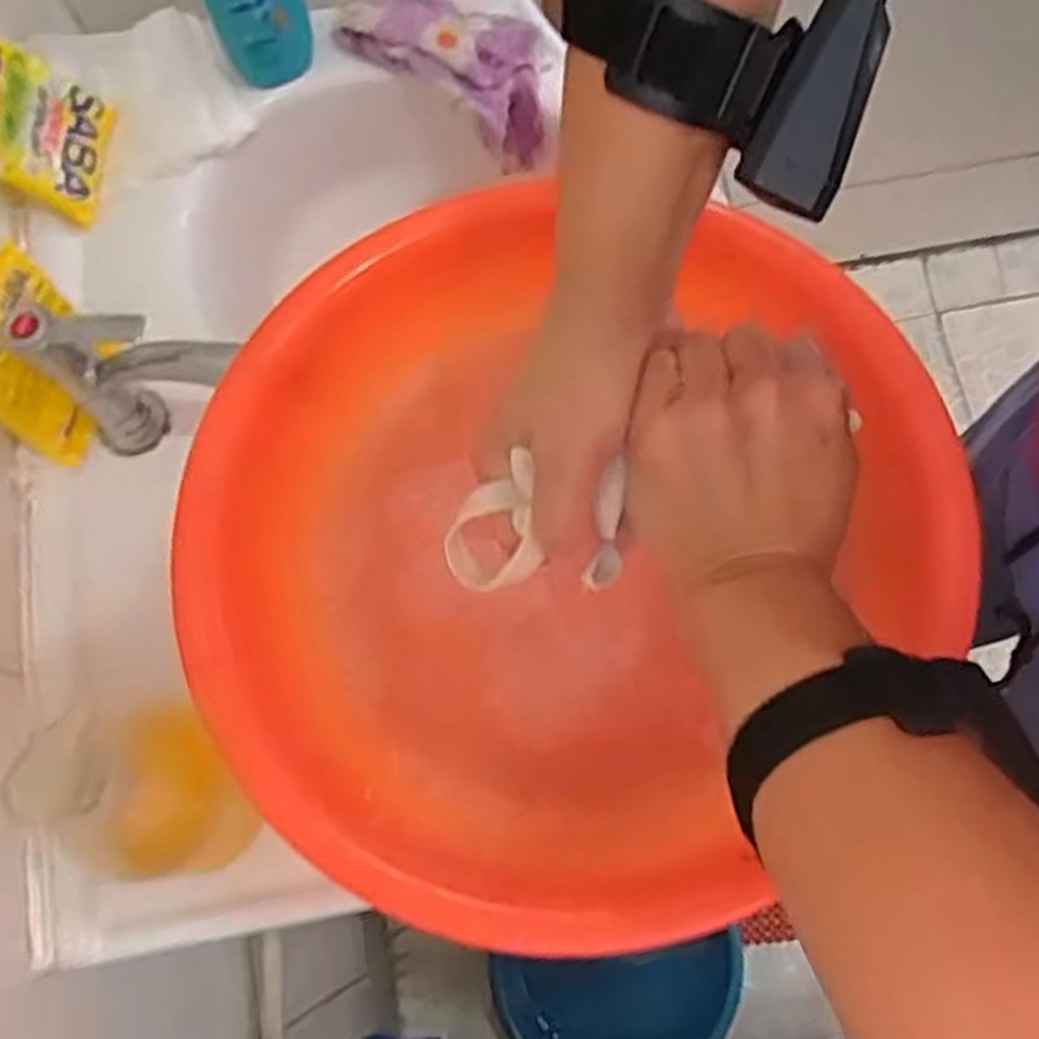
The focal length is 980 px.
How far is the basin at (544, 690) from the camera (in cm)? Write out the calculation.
Edge pixels: (170, 567), (980, 567)
Real size: about 41.8 cm
Size in the image = 980 - 170 = 810 px
Depth = focal length * real size / size in the image = 980 * 41.8 / 810 = 50.6 cm
